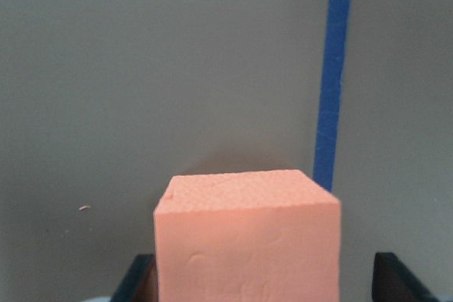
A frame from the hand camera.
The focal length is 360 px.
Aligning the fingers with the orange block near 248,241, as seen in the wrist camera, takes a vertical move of 2.8 centimetres up.
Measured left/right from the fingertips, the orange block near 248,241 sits 0.7 centimetres to the left.
